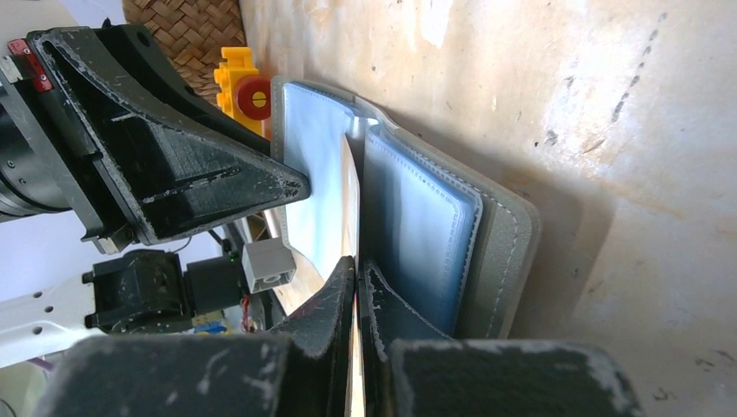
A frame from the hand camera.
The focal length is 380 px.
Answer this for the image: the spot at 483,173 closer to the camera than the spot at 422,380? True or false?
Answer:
false
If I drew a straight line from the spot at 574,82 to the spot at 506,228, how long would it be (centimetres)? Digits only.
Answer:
3.3
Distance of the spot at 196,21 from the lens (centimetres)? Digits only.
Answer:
27.4
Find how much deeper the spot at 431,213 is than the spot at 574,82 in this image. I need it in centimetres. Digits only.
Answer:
2.5
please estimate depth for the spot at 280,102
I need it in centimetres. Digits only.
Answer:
18.6
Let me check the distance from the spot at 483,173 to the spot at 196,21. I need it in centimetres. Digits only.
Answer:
26.6
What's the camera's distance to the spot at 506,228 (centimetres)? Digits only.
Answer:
8.4
